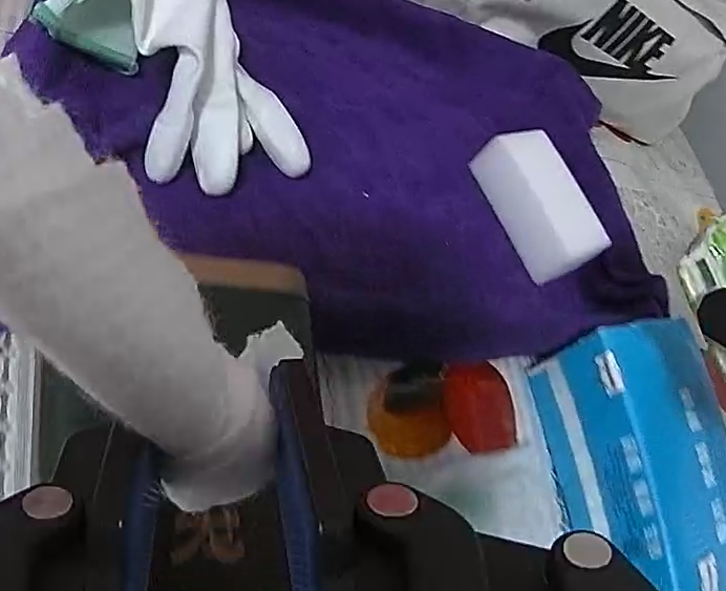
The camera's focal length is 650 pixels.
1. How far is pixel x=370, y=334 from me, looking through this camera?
25.5 centimetres
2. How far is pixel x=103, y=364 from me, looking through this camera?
7.5 centimetres
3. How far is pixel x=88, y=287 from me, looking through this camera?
6.9 centimetres
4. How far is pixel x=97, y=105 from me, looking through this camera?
24.3 centimetres
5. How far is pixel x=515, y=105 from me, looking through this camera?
41.5 centimetres
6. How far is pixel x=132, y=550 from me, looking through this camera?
7.3 centimetres
